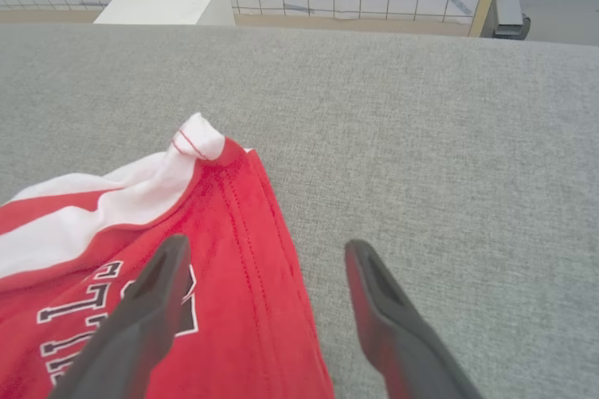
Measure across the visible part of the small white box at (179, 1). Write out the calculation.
Physical size ≈ 24.0 cm
Opposite edges: (111, 1), (230, 1)
Apparent size = 230 - 111 = 119 px
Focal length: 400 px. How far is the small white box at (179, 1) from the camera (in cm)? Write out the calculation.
Depth = focal length * physical size / apparent size = 400 * 24.0 / 119 = 80.7 cm
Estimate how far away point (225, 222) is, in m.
0.17
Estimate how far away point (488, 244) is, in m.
0.17
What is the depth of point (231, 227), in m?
0.17
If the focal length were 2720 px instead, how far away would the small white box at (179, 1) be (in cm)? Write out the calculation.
Depth = focal length * physical size / apparent size = 2720 * 24.0 / 119 = 548.6 cm
